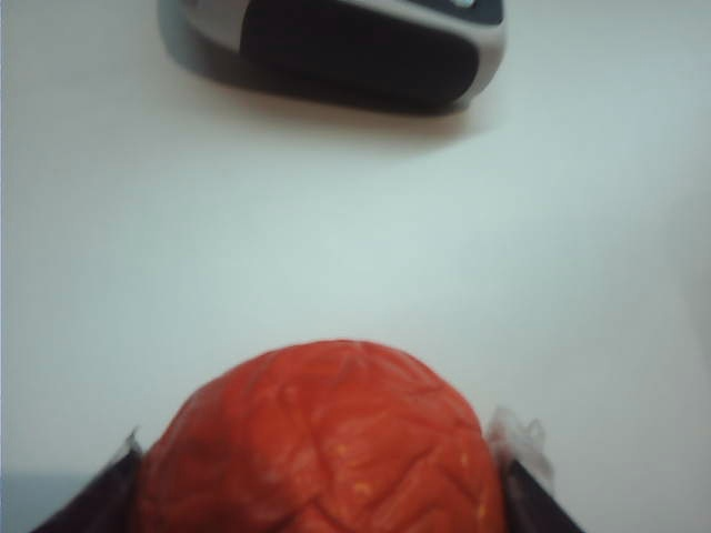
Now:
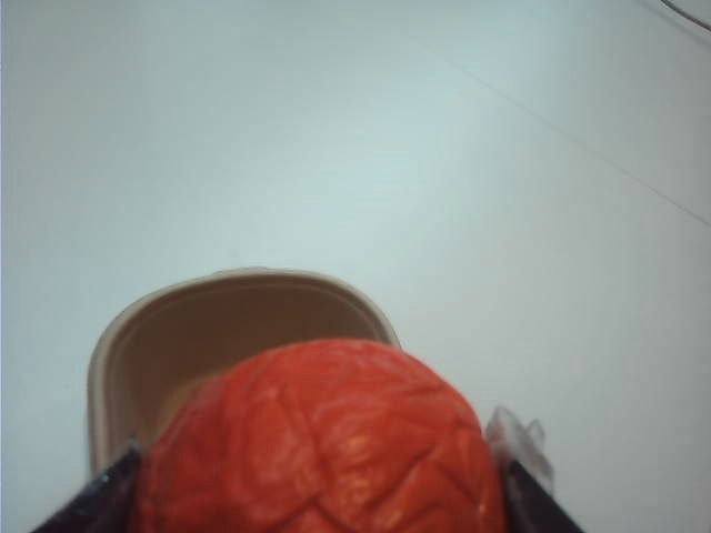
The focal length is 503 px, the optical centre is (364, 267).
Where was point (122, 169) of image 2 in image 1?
[677, 33]
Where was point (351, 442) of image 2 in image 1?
moved
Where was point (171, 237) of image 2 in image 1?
out of view
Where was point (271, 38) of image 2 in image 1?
out of view
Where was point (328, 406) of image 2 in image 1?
moved
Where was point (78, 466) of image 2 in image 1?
out of view
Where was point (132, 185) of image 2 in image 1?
[689, 48]
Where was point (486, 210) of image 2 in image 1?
out of view
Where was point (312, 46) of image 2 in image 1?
out of view
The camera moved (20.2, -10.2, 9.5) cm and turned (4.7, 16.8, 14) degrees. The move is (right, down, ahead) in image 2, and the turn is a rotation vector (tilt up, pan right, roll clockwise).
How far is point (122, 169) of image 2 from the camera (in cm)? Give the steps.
In image 1: (677, 33)
Lens distortion: small
Without the rotation = (677, 33) rotated by (-4.7, -16.8, -14) degrees = (444, 61)
Shift in x = 444 - 122 = 322 px
Pixels from centre = 444 - 364 = 80 px
Depth = (focal length * move right - pixels from centre * move ahead) / shift = (503 * 20.2 - 80 * 9.5) / 322 = (10160.6 - 760) / 322 = 9400.6 / 322 = 29.2 cm
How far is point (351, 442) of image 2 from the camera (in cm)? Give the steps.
In image 1: it moved, so can't triangulate
Depth by eye ≈ 7.6 cm
